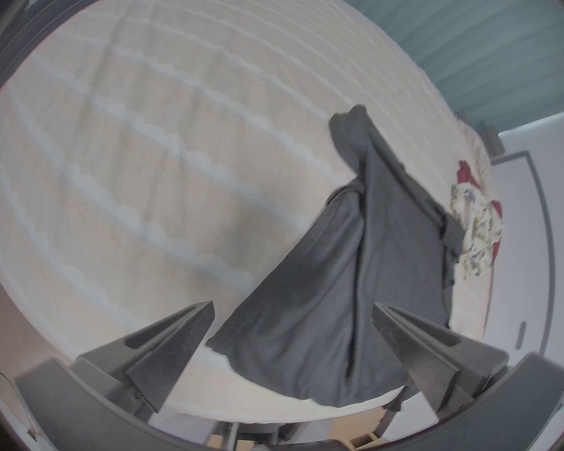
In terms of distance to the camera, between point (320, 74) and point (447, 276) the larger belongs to point (447, 276).
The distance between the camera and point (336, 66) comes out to 0.243 m.
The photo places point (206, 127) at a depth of 0.151 m.
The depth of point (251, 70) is 0.177 m.
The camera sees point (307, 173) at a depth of 0.188 m.
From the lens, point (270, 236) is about 0.164 m away.
